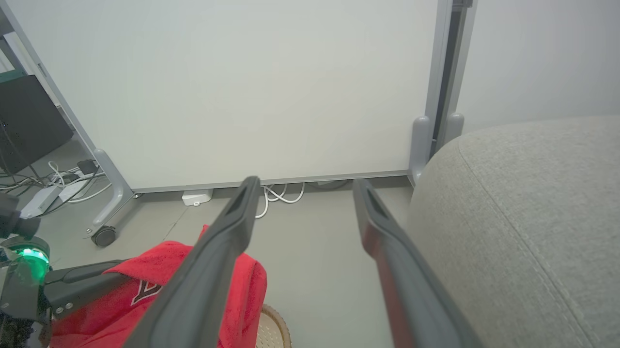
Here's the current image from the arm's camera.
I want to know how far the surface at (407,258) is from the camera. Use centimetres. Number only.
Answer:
6.7
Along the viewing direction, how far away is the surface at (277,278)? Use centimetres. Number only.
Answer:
55.0
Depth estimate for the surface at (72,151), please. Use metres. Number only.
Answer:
1.482
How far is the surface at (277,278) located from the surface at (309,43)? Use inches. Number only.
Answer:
21.1
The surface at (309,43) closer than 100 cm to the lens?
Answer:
yes
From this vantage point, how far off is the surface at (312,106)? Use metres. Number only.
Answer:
0.592
